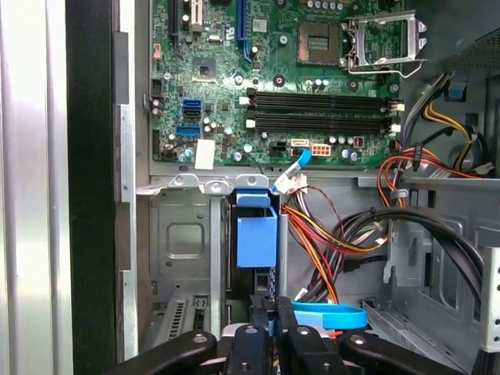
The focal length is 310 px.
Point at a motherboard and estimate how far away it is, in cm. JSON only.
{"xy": [251, 77], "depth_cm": 29.8}
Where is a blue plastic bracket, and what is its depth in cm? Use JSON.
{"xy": [258, 232], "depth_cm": 16.1}
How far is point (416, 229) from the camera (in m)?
0.280
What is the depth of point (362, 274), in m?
0.338
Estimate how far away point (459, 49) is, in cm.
25.1
